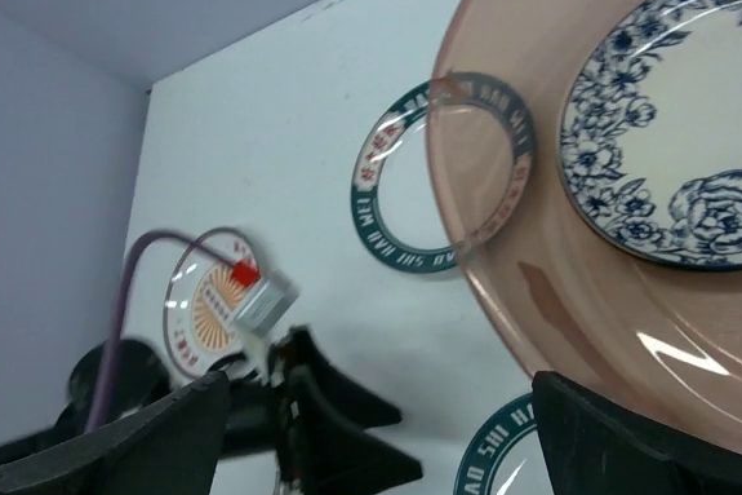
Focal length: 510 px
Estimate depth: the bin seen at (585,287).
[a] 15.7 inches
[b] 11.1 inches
a
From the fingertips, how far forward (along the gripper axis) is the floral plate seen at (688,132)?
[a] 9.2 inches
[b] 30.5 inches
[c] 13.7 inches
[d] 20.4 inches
a
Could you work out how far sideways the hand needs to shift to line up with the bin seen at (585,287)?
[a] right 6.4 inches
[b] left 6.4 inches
a
